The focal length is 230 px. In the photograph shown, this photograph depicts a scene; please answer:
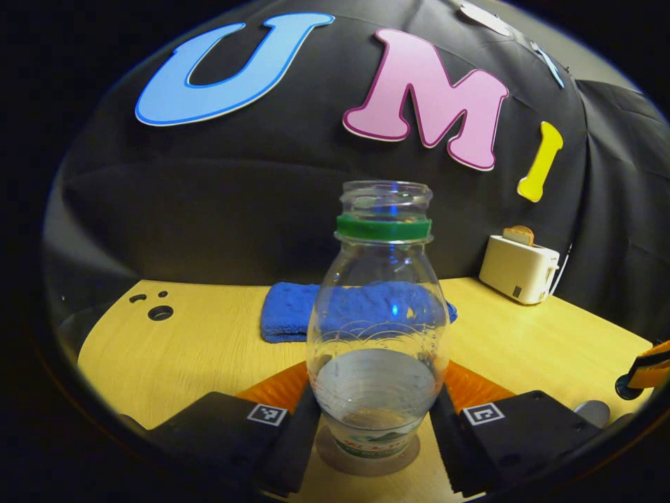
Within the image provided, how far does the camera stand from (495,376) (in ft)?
0.568

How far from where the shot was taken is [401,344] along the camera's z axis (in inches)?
2.60

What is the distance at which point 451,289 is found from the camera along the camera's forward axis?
0.441 metres

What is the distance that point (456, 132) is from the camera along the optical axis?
12.70 inches

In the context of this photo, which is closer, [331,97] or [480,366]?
[480,366]

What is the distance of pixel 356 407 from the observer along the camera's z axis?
6.5 centimetres

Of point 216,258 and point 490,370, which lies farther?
point 216,258

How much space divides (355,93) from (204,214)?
321 mm

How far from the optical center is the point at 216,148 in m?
0.277

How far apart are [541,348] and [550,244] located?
47.3 cm

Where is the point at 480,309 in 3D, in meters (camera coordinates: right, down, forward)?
(0.269, 0.127, 0.341)

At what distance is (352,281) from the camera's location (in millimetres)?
73

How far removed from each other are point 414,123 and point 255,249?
1.211 feet

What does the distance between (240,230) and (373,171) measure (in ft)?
0.804

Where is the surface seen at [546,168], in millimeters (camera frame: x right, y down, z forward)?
(548, -268, 353)

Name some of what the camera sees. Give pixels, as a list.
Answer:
- round grey coaster [333,458]
- clear water bottle [382,307]

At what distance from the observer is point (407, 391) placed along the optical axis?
6.4 centimetres
